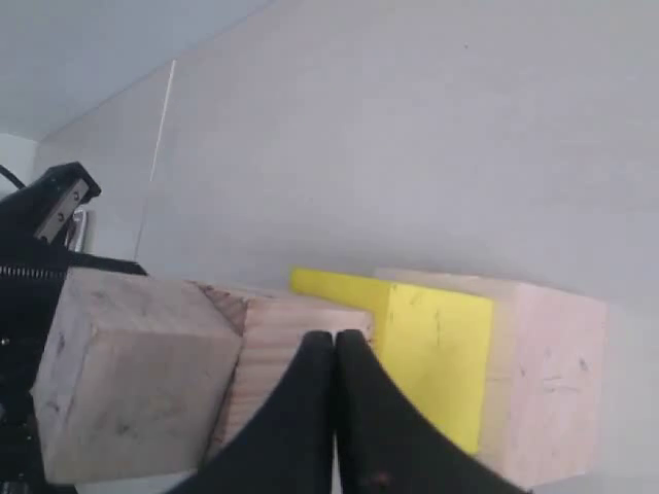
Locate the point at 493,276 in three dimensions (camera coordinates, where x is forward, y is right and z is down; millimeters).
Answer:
(299, 98, 29)

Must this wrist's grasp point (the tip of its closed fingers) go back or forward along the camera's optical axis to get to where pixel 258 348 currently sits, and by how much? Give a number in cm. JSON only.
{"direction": "forward", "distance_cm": 2.5}

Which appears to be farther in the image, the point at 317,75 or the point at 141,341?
the point at 317,75

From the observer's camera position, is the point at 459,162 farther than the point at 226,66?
No

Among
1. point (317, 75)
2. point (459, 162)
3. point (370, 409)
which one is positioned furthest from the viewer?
point (317, 75)

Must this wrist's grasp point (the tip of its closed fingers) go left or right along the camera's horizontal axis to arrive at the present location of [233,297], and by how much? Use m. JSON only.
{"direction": "left", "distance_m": 0.029}

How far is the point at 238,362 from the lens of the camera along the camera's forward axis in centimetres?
14.2

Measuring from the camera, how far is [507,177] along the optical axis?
1.003ft

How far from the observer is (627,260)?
0.245m

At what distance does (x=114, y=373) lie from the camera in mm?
124

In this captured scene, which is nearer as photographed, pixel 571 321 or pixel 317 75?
pixel 571 321

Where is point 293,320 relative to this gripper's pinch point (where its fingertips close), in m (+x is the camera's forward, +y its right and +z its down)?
(0.032, -0.012, -0.005)

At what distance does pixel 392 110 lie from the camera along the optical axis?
39.8cm

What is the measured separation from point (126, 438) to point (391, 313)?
0.285 feet

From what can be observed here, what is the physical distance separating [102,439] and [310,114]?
0.399 meters

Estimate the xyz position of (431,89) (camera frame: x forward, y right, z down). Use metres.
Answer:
(0.370, 0.076, -0.100)

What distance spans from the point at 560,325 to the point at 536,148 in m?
0.117

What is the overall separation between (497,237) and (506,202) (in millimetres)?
21

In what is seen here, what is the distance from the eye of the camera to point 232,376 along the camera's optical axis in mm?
142

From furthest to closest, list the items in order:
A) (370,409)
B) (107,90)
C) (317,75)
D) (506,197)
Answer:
(107,90) > (317,75) > (506,197) > (370,409)

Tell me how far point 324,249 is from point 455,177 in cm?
13.9

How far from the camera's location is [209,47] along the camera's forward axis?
0.733 metres

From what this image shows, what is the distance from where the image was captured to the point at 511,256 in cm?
29.3

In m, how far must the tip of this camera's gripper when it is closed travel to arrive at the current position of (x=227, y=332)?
0.036

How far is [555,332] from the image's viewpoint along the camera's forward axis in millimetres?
217

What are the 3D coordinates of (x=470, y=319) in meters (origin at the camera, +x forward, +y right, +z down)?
(0.196, 0.055, 0.036)

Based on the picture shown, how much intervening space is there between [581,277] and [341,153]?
23.2 centimetres
